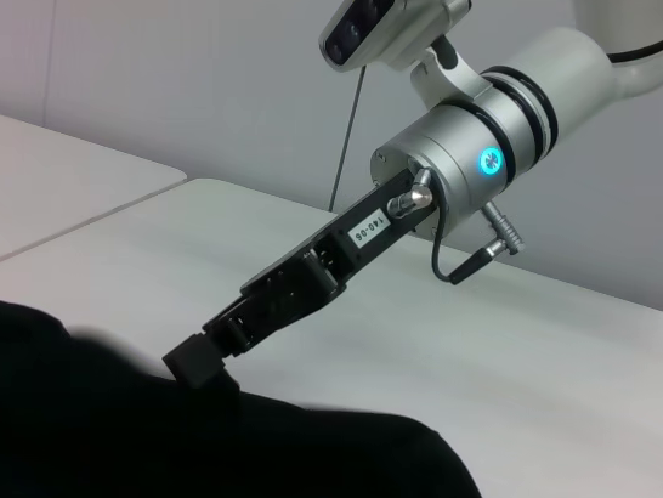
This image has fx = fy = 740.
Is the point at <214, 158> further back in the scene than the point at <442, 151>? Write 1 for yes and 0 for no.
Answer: 1
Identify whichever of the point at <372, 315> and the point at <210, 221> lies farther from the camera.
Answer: the point at <210, 221>
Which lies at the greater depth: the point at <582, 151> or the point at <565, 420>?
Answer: the point at <582, 151>
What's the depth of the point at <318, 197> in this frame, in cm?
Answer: 88.2 cm
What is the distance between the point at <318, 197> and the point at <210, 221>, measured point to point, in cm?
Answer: 18.4 cm
